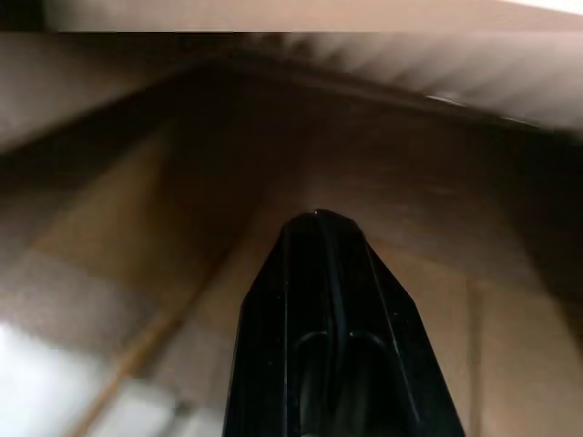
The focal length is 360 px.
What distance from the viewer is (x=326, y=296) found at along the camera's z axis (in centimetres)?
6.2

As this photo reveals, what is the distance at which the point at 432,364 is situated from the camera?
5.9 centimetres

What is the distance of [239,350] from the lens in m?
0.062

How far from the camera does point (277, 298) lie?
65 millimetres

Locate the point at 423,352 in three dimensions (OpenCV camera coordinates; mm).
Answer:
(23, 23, 60)

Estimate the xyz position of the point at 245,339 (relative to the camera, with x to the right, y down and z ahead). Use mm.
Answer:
(-7, 21, 62)

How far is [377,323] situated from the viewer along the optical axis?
2.37 inches

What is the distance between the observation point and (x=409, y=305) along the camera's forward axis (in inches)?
2.69

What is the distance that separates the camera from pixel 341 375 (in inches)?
2.36

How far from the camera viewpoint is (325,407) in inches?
2.37

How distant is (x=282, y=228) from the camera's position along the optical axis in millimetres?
93

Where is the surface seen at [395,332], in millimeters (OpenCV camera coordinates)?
(18, 20, 60)
